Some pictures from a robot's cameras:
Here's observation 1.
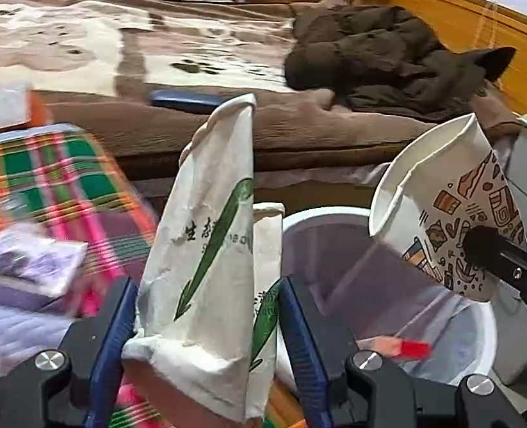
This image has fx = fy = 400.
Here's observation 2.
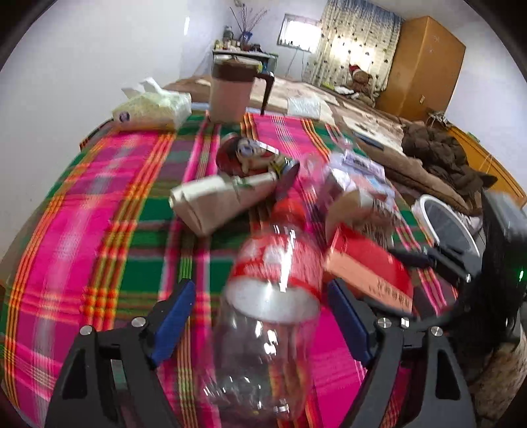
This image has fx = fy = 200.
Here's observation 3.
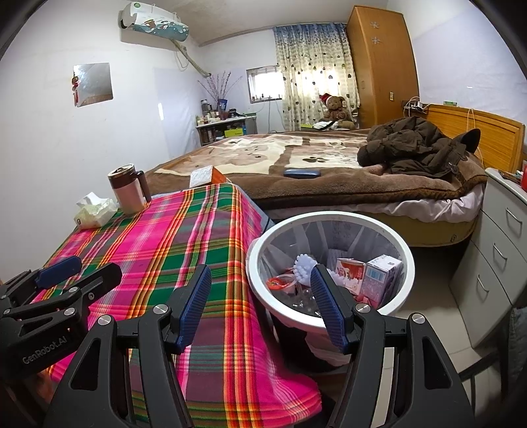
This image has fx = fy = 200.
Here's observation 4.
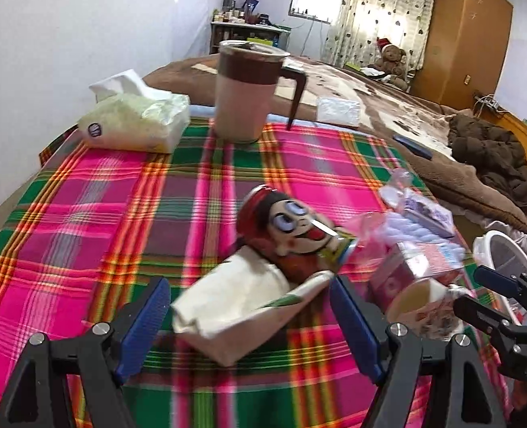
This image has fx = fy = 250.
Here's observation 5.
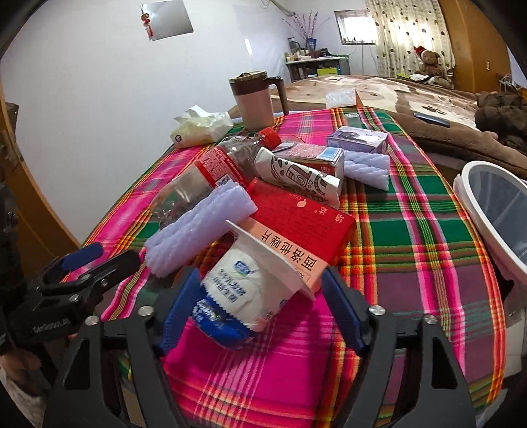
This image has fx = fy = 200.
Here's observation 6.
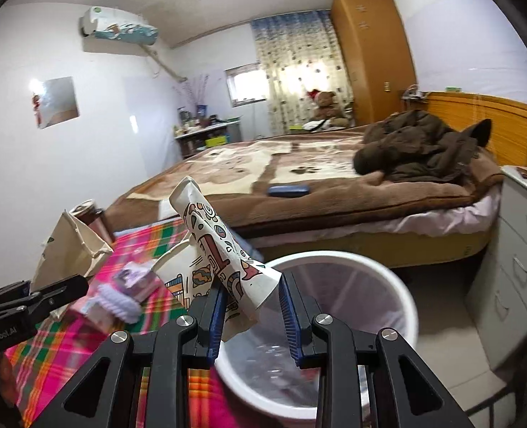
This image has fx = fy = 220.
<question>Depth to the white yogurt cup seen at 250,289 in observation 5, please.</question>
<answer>4.1 inches</answer>
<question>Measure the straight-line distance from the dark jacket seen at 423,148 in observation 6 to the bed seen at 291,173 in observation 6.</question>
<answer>22.2 inches</answer>
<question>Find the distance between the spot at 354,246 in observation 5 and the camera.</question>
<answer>6.0 inches</answer>
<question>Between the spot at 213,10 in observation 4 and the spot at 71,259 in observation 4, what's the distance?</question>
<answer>101.1 inches</answer>
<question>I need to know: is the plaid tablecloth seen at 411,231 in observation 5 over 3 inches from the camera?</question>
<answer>yep</answer>
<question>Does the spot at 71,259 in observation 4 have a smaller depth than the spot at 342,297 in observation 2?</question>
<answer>nope</answer>
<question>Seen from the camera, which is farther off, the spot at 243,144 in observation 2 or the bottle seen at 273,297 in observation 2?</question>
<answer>the spot at 243,144 in observation 2</answer>
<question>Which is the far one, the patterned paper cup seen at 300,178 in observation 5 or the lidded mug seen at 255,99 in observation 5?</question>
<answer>the lidded mug</answer>
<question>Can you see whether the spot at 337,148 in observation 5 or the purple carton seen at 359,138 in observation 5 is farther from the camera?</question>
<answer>the purple carton seen at 359,138 in observation 5</answer>
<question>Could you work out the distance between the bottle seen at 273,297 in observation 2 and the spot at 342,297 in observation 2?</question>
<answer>1.4 inches</answer>
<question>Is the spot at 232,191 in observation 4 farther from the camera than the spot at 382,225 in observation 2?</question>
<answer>yep</answer>
